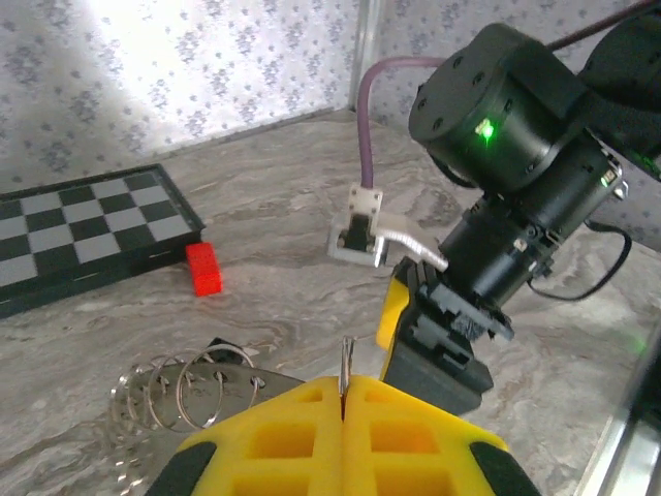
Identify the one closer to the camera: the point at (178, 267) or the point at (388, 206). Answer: point at (178, 267)
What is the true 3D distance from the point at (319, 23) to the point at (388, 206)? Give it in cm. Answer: 45.1
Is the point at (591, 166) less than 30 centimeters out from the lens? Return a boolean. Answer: true
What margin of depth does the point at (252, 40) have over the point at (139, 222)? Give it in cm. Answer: 25.1
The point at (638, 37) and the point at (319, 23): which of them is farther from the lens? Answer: point at (319, 23)
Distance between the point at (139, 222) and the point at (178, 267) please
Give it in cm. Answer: 7.0
